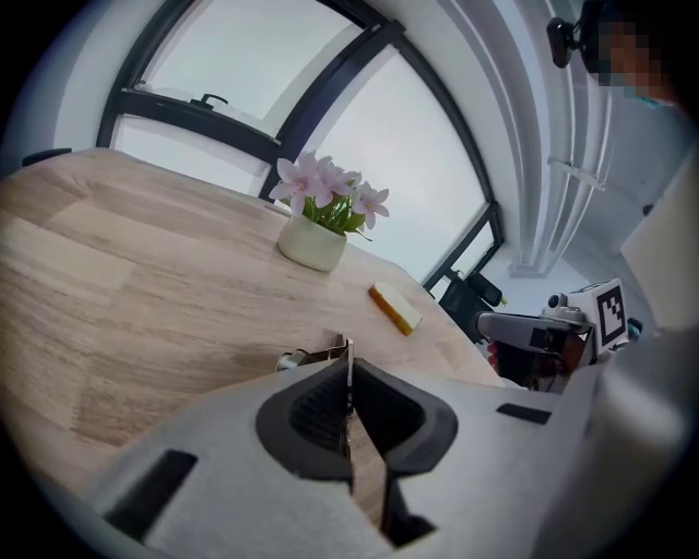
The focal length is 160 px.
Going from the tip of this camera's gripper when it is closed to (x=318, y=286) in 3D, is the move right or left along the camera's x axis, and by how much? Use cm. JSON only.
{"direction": "left", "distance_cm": 5.8}

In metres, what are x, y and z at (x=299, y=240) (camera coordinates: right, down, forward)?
(-0.081, -0.061, 0.261)

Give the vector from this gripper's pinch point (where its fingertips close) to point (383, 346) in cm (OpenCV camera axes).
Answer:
(4.4, 5.1, 12.6)

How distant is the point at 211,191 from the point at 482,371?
884mm

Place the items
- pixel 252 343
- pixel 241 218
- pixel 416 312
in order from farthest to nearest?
pixel 416 312
pixel 241 218
pixel 252 343

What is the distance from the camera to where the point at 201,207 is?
23.0 centimetres

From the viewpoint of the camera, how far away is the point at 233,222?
0.261 metres

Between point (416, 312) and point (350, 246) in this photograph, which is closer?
point (416, 312)

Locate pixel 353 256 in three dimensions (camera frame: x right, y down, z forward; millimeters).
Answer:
(13, -70, 519)

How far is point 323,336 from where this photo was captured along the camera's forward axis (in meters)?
0.187

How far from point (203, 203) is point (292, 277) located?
0.811ft

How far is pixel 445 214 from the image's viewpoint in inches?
48.11

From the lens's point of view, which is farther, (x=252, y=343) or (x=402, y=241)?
(x=402, y=241)

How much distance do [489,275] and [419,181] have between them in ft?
6.192

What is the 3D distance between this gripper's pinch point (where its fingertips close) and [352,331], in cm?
11.7

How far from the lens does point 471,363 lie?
38.1 cm

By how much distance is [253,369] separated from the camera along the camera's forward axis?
4.40 inches

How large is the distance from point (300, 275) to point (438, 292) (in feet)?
6.680

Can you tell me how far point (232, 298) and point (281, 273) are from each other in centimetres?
9.1

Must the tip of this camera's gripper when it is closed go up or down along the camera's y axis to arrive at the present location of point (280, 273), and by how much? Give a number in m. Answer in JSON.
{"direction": "up", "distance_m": 0.060}

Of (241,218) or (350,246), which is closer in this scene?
(241,218)

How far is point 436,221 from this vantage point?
1237 millimetres

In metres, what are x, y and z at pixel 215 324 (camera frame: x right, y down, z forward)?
(-0.117, 0.041, 0.118)

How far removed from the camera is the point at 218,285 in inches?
5.92

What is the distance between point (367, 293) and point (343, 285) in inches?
2.59

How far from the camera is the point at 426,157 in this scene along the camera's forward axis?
858 mm

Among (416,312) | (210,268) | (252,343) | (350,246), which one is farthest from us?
(350,246)
